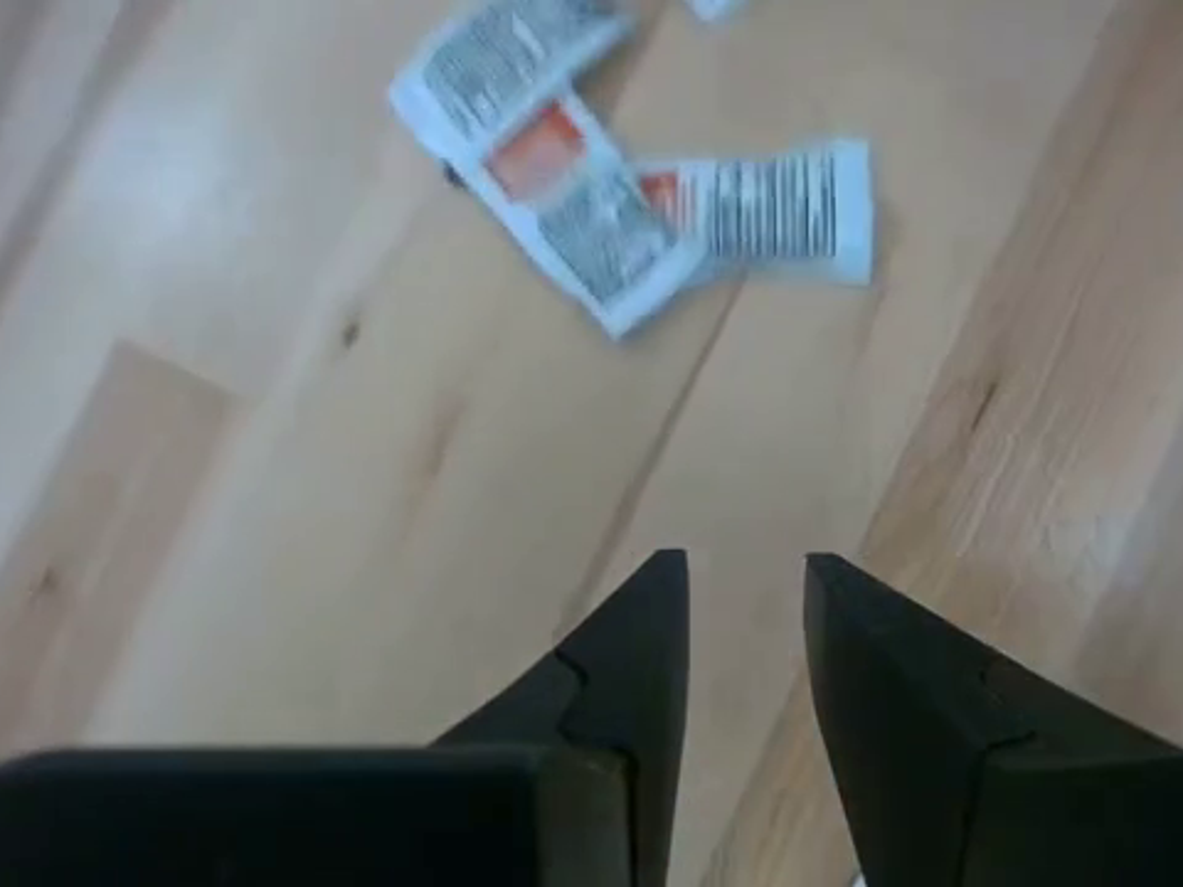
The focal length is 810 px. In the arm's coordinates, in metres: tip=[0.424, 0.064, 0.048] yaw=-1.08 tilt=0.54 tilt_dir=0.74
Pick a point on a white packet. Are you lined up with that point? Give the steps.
White packet: pixel (777, 210)
Going straight down, the gripper lands at: (763, 579)
Offset right in the picture ≈ 0.004 m
Offset up in the picture ≈ 0.074 m
Picture right, in the arm's axes = (cos(yaw), sin(yaw)) = (cos(-1.08), sin(-1.08)) = (0.471, -0.882)
Picture up, in the arm's axes = (-sin(yaw), cos(yaw)) = (0.882, 0.471)
Move = offset right * picture right + offset up * picture up = 0.004 * (0.471, -0.882) + 0.074 * (0.882, 0.471) = (0.067, 0.031) m
New position = tip + move = (0.424, 0.064) + (0.067, 0.031) = (0.491, 0.095) m
Length of the move = sqrt(0.067^2 + 0.031^2) = 0.074 m
Lined up (within 0.02 m)? 0.074 >= 0.02, so no
